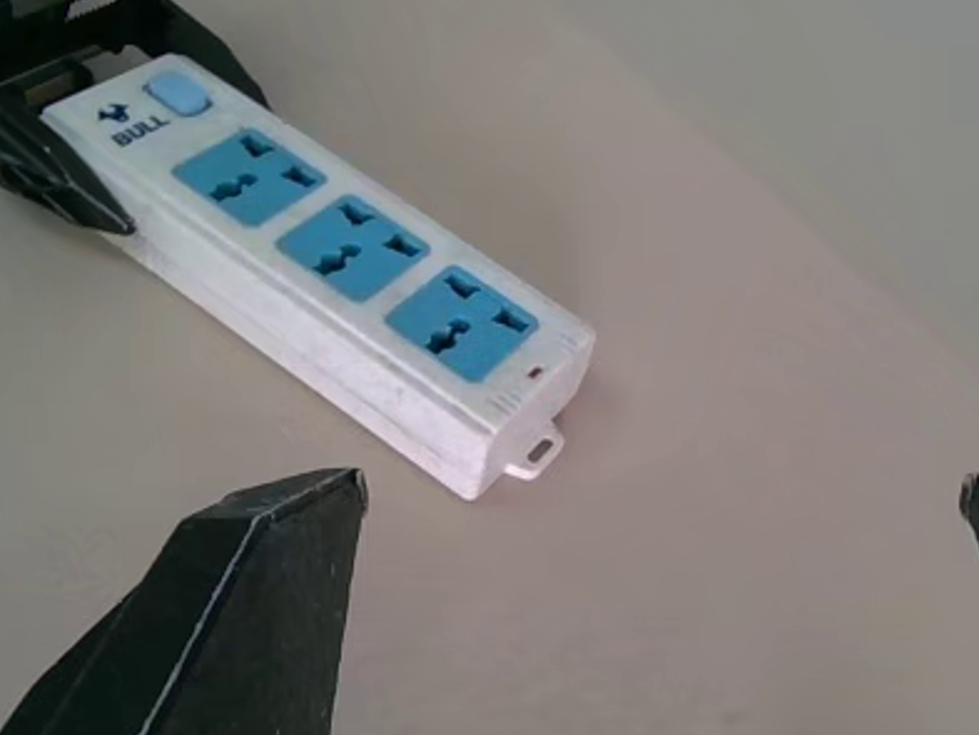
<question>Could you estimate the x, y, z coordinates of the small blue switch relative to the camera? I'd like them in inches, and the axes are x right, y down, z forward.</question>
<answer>(-5.1, -3.8, 12.0)</answer>
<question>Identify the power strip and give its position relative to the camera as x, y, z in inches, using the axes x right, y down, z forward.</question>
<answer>(-2.5, -1.2, 10.9)</answer>
